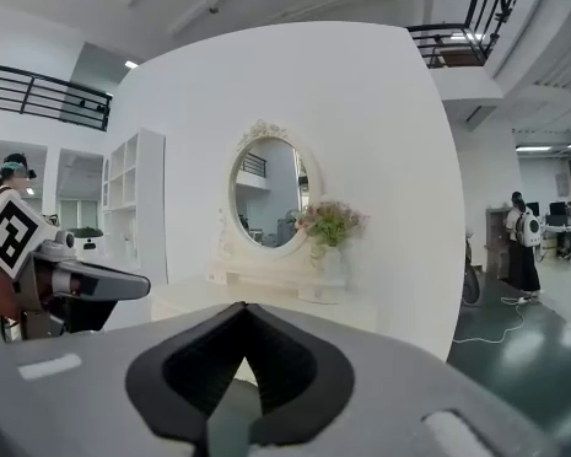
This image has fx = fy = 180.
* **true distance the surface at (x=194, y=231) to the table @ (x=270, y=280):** 0.58 meters.
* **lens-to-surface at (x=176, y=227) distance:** 1.12 meters.
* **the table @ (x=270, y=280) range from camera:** 0.84 meters.
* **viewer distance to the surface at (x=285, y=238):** 0.88 meters.
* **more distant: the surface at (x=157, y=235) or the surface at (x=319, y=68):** The surface at (x=157, y=235).
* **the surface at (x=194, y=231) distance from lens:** 1.05 meters.
